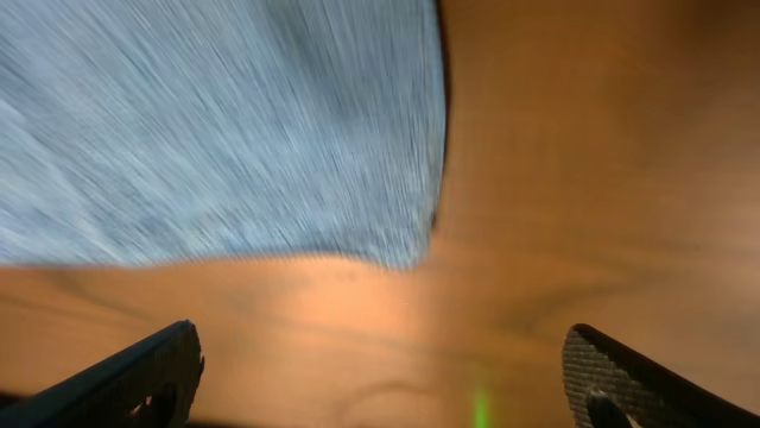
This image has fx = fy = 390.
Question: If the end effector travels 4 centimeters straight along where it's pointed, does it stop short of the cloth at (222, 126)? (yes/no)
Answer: yes

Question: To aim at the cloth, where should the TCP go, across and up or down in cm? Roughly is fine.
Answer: left 5 centimeters and up 4 centimeters

